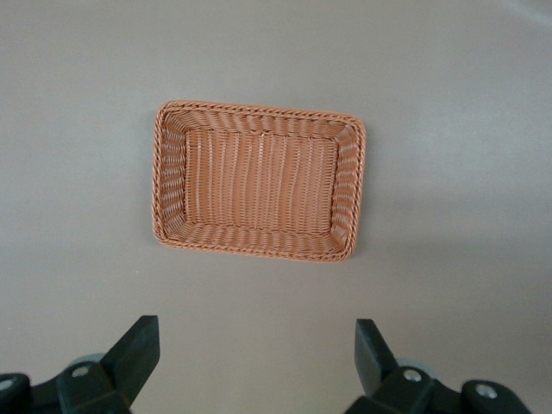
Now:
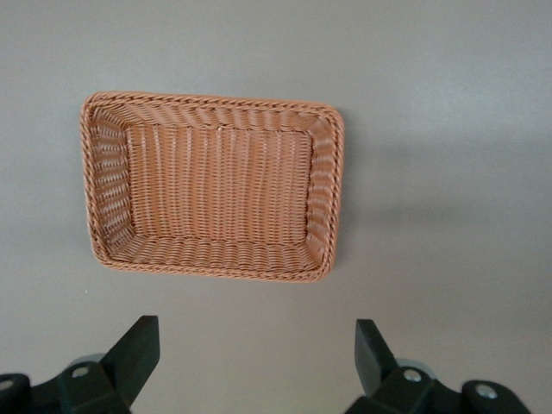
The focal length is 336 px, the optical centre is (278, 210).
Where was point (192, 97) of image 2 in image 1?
[245, 106]
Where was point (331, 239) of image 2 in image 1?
[354, 226]
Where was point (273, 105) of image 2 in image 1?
[310, 115]
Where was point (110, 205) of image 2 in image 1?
[169, 194]
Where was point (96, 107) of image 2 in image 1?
[168, 112]
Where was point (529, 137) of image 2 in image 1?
[517, 149]
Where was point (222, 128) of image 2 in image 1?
[264, 134]
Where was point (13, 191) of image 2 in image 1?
[87, 181]
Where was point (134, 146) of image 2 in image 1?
[191, 146]
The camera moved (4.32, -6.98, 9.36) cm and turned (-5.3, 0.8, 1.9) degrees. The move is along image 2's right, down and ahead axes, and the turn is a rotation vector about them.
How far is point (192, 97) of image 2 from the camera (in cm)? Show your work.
Match in image 1: (245, 106)
Lens distortion: small
Corrected for the turn = (245, 106) rotated by (5.3, -0.8, -1.9) degrees = (235, 72)
Parallax in x = 235 − 192 = 43 px
Pixels from centre = 235 − 278 = -43 px
Depth = (focal length × move right − pixels from centre × move ahead) / parallax = (336 × 4.32 − (-43) × 9.36) / 43 = (1451.52 − (-402.48)) / 43 = 1854 / 43 = 43.1 cm
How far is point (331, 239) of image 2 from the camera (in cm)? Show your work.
Match in image 1: (354, 226)
Lens distortion: small
Corrected for the turn = (354, 226) rotated by (5.3, -0.8, -1.9) degrees = (349, 192)
Parallax in y = 192 − 239 = -47 px
Pixels from centre = 192 − 210 = -18 px
Depth = (focal length × move down − pixels from centre × move ahead) / parallax = (336 × (-6.98) − (-18) × 9.36) / (-47) = (-2345.28 − (-168.48)) / (-47) = -2176.8 / (-47) = 46.3 cm
